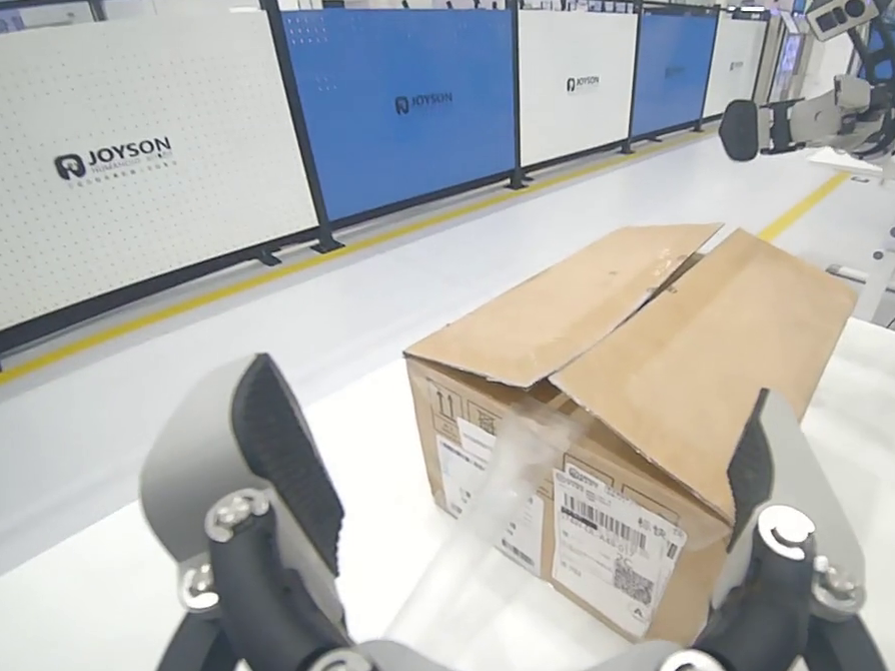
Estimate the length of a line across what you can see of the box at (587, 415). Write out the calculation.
Actual size ≈ 33.1 cm
Endpoints: (518, 562), (679, 225)
Size in the image = √((679 − 518)² + (562 − 225)²) = 373 px
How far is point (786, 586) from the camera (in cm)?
7.3
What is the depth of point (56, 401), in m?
1.536
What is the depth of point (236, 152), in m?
2.028
